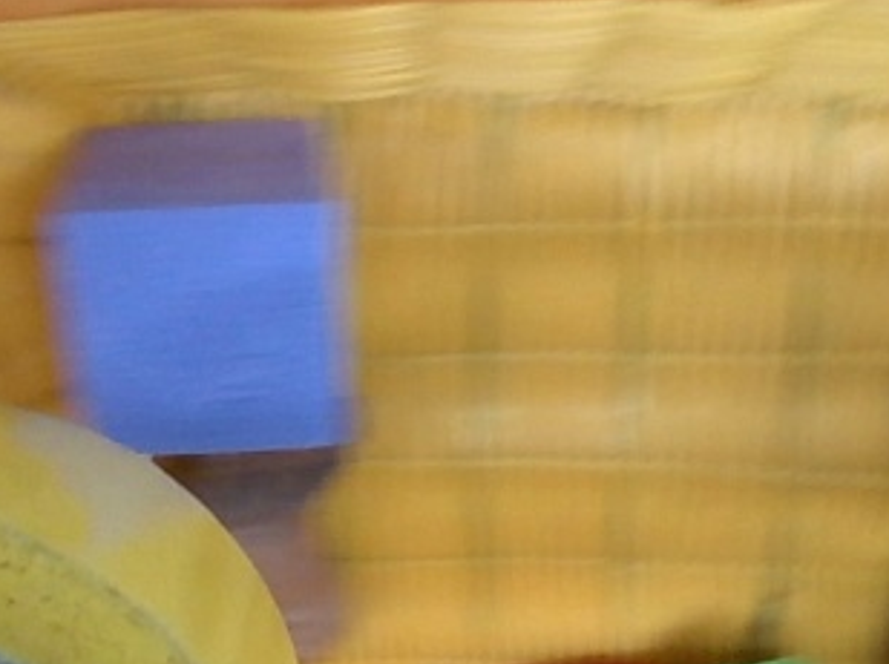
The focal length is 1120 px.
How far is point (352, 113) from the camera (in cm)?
28.6
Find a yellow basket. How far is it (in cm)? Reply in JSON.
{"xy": [697, 208], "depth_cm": 29.9}
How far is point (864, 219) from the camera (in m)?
0.299
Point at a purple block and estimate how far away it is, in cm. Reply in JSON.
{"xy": [194, 231], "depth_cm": 23.0}
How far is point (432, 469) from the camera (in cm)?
32.8
